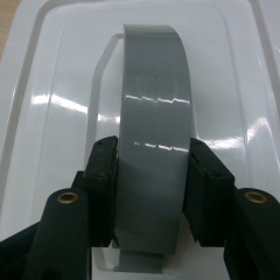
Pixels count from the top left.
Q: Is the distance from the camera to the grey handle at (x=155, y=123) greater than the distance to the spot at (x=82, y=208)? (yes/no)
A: Yes.
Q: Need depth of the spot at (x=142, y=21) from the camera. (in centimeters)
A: It's roughly 16.5 cm from the lens.
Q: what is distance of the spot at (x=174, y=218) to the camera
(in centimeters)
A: About 8.5 cm.
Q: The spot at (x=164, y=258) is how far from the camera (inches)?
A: The depth is 3.7 in.
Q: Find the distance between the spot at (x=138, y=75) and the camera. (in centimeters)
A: Around 9.0 cm.
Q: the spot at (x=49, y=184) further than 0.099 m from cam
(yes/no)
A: Yes.
